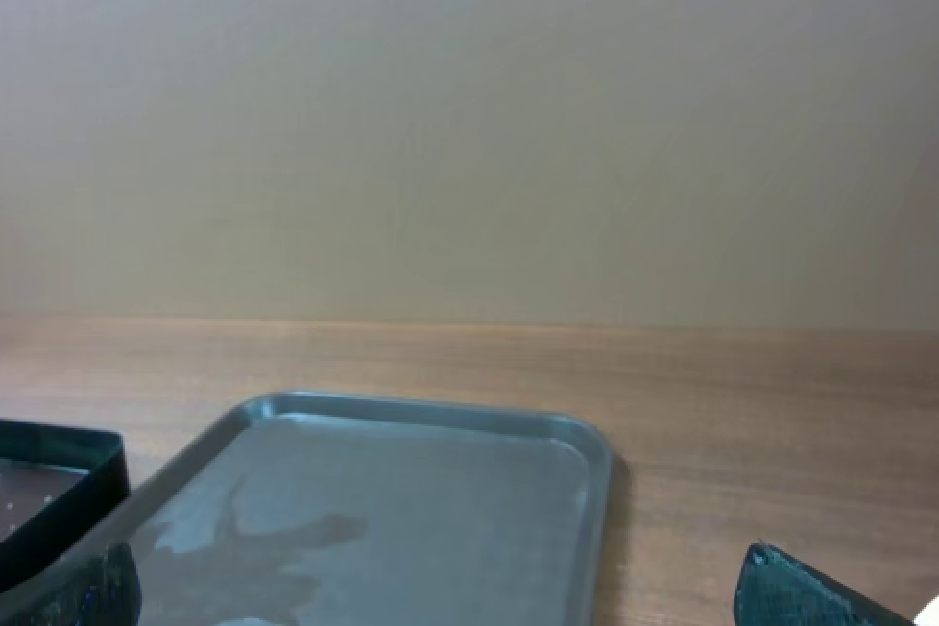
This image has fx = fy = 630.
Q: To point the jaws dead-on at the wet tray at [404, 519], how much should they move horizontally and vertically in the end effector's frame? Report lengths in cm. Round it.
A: 2 centimeters to the left, 19 centimeters down
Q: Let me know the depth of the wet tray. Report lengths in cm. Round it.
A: 38 centimeters
